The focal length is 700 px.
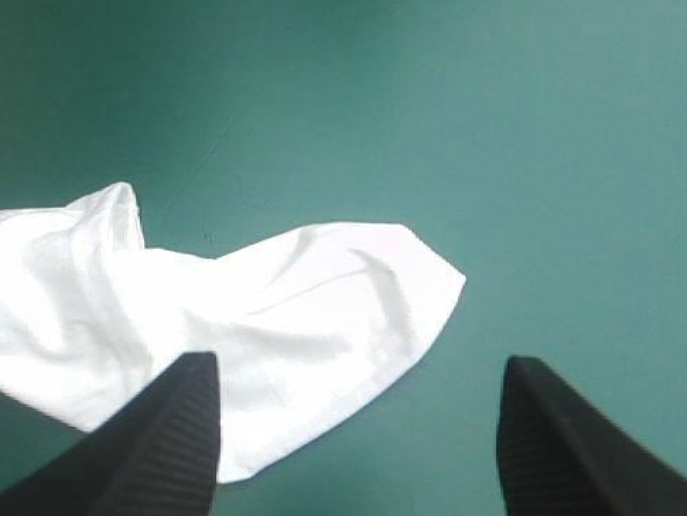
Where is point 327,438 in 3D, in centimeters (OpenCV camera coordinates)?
(-0.8, 8.7, 34.3)

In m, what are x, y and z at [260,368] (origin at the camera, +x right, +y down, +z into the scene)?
(-0.041, 0.054, 0.348)

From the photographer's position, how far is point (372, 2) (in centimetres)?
41.3

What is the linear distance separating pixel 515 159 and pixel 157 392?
1.054 ft

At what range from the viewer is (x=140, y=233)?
362 millimetres

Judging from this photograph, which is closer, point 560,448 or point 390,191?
point 560,448

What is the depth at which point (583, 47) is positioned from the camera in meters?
0.413

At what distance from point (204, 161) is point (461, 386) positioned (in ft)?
0.590

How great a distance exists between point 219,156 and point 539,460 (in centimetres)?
30.6

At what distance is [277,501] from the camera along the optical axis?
13.18 inches

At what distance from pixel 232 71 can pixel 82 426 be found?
0.203m

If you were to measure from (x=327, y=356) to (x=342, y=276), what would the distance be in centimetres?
4.1

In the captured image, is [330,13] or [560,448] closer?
[560,448]

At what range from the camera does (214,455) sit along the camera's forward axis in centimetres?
11.9

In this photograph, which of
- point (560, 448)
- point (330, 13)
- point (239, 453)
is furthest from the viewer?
point (330, 13)

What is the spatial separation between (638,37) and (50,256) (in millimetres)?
357

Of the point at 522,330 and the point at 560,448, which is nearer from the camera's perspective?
the point at 560,448

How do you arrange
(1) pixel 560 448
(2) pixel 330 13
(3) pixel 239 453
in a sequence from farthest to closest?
1. (2) pixel 330 13
2. (3) pixel 239 453
3. (1) pixel 560 448

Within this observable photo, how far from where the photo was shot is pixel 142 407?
0.098 meters

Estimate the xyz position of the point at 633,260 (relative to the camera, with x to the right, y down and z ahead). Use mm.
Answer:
(157, 1, 377)

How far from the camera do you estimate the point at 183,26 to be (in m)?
0.401

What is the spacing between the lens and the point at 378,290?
0.356 m

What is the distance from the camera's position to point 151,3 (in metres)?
0.404
